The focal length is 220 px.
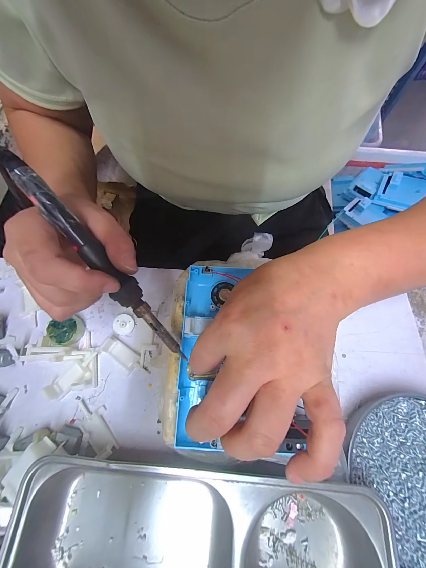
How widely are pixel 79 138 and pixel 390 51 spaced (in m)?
0.348

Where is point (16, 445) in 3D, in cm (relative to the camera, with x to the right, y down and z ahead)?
(-18.2, 15.0, 20.4)

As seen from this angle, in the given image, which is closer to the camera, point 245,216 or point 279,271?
point 279,271

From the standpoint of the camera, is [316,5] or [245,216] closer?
[316,5]

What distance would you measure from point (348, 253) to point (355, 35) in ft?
0.433

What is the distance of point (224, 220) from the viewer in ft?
1.093

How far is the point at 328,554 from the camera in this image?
0.603 ft

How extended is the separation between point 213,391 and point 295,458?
0.055 meters

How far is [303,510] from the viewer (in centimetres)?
19.3

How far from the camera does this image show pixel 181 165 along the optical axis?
8.34 inches

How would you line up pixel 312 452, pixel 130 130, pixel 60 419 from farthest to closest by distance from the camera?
1. pixel 60 419
2. pixel 130 130
3. pixel 312 452

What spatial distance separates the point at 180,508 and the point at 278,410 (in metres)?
0.170

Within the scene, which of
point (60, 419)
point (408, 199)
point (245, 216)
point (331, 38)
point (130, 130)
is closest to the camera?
point (331, 38)

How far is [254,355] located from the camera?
4.76 inches

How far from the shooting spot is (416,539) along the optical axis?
0.589 feet

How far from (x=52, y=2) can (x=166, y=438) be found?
1.080ft

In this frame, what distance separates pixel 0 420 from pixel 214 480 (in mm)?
220

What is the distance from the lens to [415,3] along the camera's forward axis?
120 millimetres

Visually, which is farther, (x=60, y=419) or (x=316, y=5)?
(x=60, y=419)

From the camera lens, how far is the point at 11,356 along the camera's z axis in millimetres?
232

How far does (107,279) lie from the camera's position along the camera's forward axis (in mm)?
151

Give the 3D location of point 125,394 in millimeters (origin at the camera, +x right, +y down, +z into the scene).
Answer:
(-92, 116, 232)

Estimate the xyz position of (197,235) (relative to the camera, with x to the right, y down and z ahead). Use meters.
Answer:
(-0.024, -0.073, 0.333)
